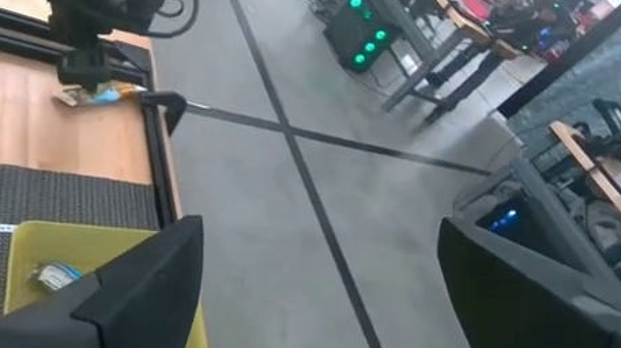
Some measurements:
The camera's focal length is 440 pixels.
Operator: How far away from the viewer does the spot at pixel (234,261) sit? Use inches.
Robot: 66.8 in
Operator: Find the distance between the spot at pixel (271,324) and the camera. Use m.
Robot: 1.616 m
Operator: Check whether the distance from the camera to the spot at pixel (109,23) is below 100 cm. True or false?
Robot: true
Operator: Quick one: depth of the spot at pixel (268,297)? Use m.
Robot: 1.688 m
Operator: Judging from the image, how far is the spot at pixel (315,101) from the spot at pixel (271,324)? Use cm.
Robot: 169.7 cm
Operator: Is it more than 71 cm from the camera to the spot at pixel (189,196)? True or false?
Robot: true
